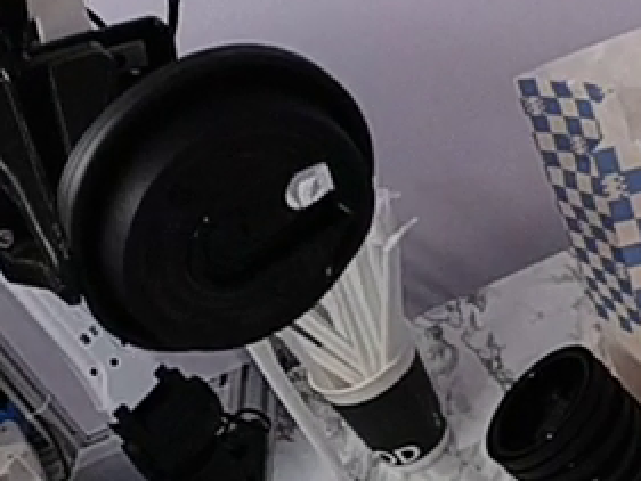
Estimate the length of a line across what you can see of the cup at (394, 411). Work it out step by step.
Actual size ≈ 7.1 cm
Opposite edges: (351, 428), (437, 396)
Apparent size = sqrt((437 - 351)^2 + (428 - 396)^2) = 92 px
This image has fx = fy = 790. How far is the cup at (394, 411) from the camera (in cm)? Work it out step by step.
Distance = focal length * actual size / apparent size = 790 * 7.1 / 92 = 61.0 cm
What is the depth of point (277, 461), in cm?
72.3
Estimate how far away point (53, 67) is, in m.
0.21
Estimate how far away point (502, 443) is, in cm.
49.3
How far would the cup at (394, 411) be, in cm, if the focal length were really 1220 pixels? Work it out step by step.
Distance = focal length * actual size / apparent size = 1220 * 7.1 / 92 = 94.2 cm
